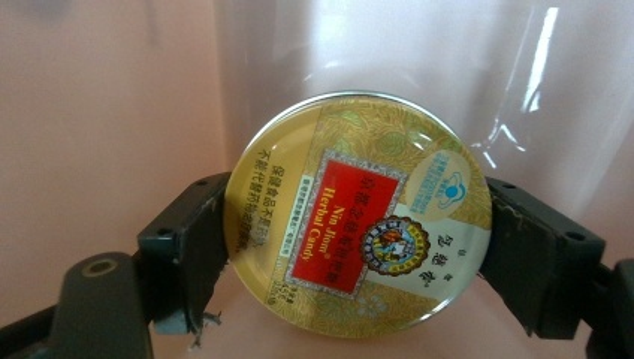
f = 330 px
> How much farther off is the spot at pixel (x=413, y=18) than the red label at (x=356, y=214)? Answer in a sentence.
The camera's distance to the spot at pixel (x=413, y=18) is greater than its distance to the red label at (x=356, y=214) by 37 mm.
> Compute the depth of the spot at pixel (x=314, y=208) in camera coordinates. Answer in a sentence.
Measured from the camera, the spot at pixel (x=314, y=208) is 81 mm away.
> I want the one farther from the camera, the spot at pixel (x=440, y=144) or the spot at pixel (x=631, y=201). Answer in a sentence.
Of the spot at pixel (x=440, y=144) and the spot at pixel (x=631, y=201), the more distant from the viewpoint is the spot at pixel (x=631, y=201).
